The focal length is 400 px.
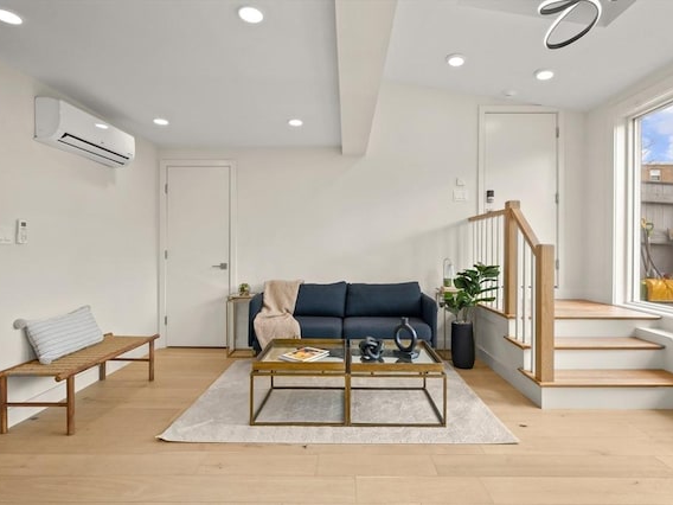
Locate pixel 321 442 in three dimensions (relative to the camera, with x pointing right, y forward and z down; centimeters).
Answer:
(-9, 238, 113)

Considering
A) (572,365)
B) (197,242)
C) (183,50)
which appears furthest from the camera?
(197,242)

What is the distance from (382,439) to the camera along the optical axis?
7.92ft

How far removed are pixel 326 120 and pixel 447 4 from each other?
4.50 feet

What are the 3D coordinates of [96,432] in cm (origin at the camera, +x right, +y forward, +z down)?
(-152, 256, 113)

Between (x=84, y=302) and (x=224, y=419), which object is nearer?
(x=224, y=419)

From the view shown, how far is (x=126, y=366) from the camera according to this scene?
3958 mm

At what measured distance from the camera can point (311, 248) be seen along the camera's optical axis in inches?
186

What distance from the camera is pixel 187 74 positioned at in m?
2.88

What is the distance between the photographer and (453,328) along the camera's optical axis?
3.95 metres

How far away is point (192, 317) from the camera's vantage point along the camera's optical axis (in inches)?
187

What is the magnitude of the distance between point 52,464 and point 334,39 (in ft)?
9.40

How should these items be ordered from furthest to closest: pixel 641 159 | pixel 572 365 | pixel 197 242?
pixel 197 242 > pixel 641 159 > pixel 572 365

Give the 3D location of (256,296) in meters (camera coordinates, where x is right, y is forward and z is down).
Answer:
(-0.84, 4.25, 0.47)

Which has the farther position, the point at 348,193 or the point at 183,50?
the point at 348,193

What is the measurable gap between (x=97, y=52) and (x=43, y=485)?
2483 mm

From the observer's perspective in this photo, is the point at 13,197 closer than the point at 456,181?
Yes

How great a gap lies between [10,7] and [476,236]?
4236 mm

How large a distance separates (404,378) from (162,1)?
3238 millimetres

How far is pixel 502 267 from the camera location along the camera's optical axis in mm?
3921

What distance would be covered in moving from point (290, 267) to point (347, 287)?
2.42 ft

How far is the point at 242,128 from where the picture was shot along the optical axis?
4.04 metres

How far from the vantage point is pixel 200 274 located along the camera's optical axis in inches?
187
